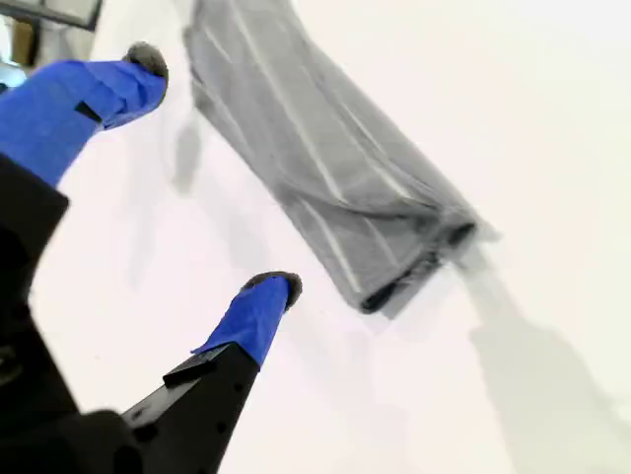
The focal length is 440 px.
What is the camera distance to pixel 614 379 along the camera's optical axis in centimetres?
18.8

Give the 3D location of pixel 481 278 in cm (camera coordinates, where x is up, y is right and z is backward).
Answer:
(-2.1, 8.2, -22.5)

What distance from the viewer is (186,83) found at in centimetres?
38.9

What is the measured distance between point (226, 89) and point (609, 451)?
1.073 feet

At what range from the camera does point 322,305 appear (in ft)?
0.970

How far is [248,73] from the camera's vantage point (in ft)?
1.071

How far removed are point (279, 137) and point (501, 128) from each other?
5.77 inches

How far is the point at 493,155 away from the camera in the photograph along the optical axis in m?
0.216

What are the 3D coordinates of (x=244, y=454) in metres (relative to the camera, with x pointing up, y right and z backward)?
(-0.179, -0.061, -0.367)

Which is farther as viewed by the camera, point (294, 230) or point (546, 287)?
point (294, 230)

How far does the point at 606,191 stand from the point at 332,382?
19.2cm

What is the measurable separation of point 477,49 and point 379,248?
0.111 m

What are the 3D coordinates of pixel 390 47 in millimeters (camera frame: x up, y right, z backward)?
(105, 40, -249)

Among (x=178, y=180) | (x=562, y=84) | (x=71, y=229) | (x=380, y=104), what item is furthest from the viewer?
(x=71, y=229)

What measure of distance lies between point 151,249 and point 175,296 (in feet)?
0.211

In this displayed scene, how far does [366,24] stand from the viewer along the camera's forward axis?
0.850 feet

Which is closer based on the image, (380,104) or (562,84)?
(562,84)

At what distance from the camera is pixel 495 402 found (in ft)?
0.736

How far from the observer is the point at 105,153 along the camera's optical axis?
1.681 ft

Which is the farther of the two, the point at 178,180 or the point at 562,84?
the point at 178,180

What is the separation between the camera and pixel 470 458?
9.11 inches

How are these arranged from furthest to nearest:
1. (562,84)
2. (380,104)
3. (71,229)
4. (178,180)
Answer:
(71,229), (178,180), (380,104), (562,84)
